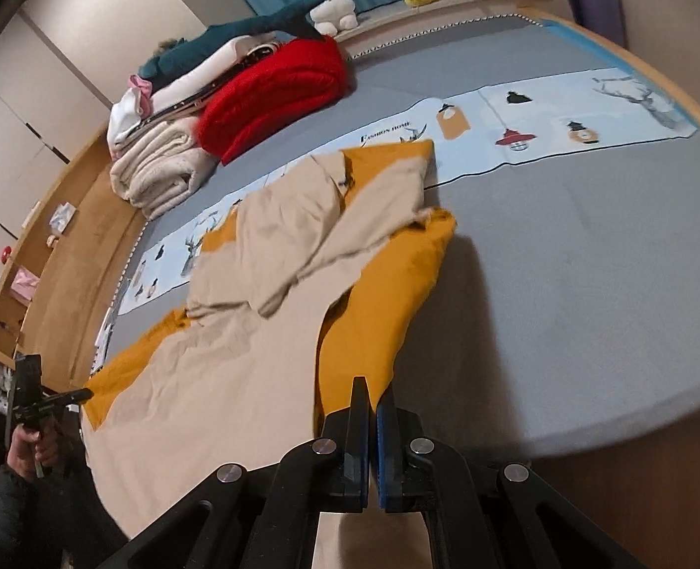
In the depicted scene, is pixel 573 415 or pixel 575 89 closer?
pixel 573 415

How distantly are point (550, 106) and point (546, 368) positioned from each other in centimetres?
52.6

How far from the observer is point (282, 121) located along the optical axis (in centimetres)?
95.7

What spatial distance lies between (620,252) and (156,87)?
1.570m

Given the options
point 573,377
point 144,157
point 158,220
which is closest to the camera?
point 573,377

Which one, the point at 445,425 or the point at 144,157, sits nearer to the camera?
the point at 445,425

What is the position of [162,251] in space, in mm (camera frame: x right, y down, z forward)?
(-714, -134, 1007)

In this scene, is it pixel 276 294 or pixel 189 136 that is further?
pixel 189 136

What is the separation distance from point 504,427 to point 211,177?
1.260 meters

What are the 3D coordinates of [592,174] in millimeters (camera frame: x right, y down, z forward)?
(362, -176, 335)

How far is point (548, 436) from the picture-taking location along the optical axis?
0.231 m

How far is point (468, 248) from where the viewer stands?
385 millimetres

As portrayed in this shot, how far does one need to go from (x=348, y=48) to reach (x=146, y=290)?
4.272 feet

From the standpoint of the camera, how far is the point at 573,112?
0.407m

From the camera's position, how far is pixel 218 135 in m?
0.960

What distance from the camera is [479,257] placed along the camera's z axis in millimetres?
370

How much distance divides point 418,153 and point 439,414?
416mm

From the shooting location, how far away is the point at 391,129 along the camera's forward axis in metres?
0.636

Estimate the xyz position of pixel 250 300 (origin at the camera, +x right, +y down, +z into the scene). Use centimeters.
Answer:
(-15.0, 2.3, 44.7)

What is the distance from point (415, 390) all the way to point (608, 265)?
0.286 meters

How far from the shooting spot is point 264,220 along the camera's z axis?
0.529m

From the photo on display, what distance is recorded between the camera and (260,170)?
0.871 metres

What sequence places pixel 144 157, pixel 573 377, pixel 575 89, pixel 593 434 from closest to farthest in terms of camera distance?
pixel 593 434, pixel 573 377, pixel 575 89, pixel 144 157
